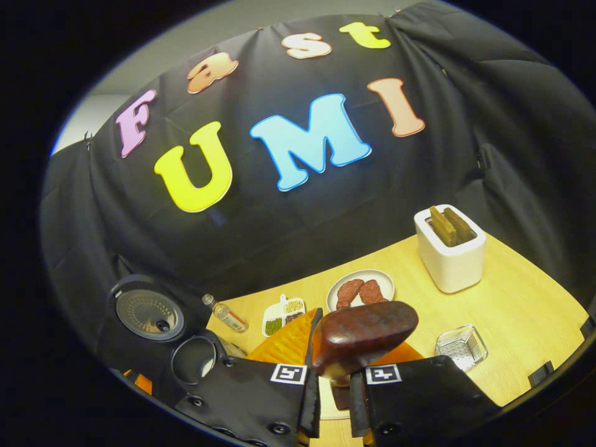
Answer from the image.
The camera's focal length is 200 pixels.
1. Is it the case that the wooden spoon at (364, 335) is closer to the camera than the surface at (186, 293)?
[1] No [2] Yes
[2] Yes
2. Is it the case that the surface at (274, 275) is closer to the camera than the surface at (292, 293)?
[1] No [2] Yes
[1] No
3. Is it the case that the surface at (202, 236) is closer to the camera than the surface at (326, 119)?
[1] Yes [2] No
[2] No
4. what is distance between the surface at (202, 236) and the wooden spoon at (364, 335)
[1] 48.0 cm [2] 75.6 cm [3] 119.0 cm [4] 187.2 cm
[2] 75.6 cm
5. Depth reading at the surface at (322, 103)?
[1] 85.0 cm [2] 124.5 cm [3] 58.0 cm [4] 182.5 cm
[3] 58.0 cm
6. the surface at (490, 203) further than 26 cm from cam
[1] Yes [2] No
[1] Yes
